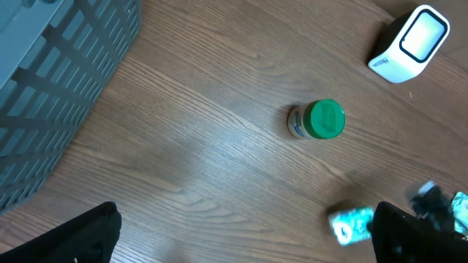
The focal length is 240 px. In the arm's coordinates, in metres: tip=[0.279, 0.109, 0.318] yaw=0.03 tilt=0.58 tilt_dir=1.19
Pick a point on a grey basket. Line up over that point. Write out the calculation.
Grey basket: pixel (67, 37)
Going straight down, the gripper lands at: (186, 164)
Error right in the picture ≈ -0.110 m
Error up in the picture ≈ 0.116 m
Picture right, in the arm's axes = (cos(yaw), sin(yaw)) = (cos(0.03), sin(0.03)) = (1.000, 0.030)
Picture up, in the arm's axes = (-sin(yaw), cos(yaw)) = (-0.030, 1.000)
Move = error right * picture right + error up * picture up = -0.110 * (1.000, 0.030) + 0.116 * (-0.030, 1.000) = (-0.113, 0.113) m
Target = tip + move = (0.279, 0.109) + (-0.113, 0.113) = (0.166, 0.222) m
Length of the move = sqrt((-0.113)^2 + 0.113^2) = 0.160 m
Lined up before moving (within 0.02 m)? 0.160 >= 0.02, so no
